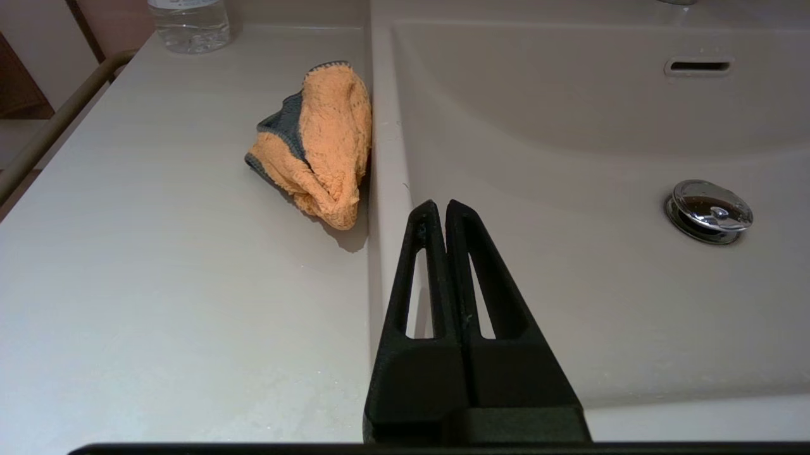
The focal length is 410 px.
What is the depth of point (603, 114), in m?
0.36
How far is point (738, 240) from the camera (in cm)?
30.7
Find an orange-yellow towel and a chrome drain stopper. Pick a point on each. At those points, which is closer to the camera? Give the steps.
Orange-yellow towel: at (316, 142), depth ≈ 22.1 cm
Chrome drain stopper: at (709, 210), depth ≈ 30.9 cm
Comparison: 22.1 < 30.9
Closer: orange-yellow towel
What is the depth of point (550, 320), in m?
0.25
